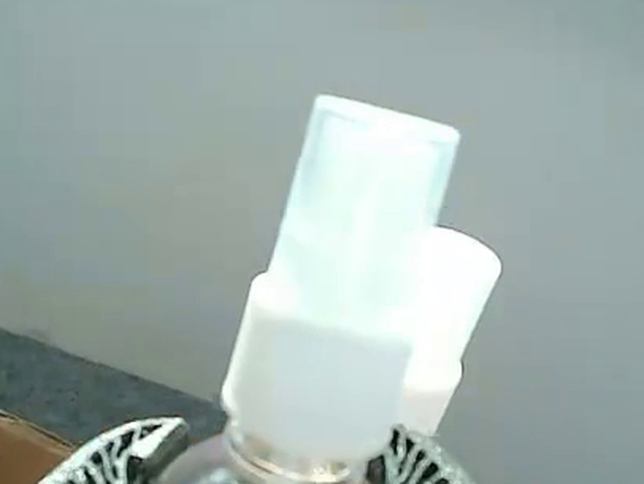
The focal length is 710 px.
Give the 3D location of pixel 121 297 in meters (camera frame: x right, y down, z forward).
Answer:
(-0.097, 0.027, 0.341)

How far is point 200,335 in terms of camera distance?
340mm

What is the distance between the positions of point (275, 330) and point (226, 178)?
233mm

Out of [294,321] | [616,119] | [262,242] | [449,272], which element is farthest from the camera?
[262,242]

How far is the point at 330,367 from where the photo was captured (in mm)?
93

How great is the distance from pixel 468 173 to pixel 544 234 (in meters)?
0.041

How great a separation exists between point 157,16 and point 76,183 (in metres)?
0.084

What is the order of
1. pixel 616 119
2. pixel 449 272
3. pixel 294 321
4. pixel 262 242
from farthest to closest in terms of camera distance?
pixel 262 242, pixel 616 119, pixel 449 272, pixel 294 321

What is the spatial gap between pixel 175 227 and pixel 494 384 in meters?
0.163

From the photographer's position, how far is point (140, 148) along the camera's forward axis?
323mm

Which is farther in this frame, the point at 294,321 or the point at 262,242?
the point at 262,242

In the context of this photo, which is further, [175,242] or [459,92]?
[175,242]

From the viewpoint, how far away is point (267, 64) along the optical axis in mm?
306

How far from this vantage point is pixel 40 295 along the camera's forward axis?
34.7 cm

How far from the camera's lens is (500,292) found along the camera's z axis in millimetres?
315

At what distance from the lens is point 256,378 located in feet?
0.318

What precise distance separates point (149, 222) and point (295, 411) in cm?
24.9

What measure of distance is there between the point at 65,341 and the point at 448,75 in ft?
0.724

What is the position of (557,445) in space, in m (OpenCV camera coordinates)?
(0.108, 0.093, 0.328)

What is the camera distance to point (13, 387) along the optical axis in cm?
30.8

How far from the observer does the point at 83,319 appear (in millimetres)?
347

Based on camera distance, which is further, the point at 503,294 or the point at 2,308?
the point at 2,308

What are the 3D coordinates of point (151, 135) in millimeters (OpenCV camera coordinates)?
(-76, -47, 320)
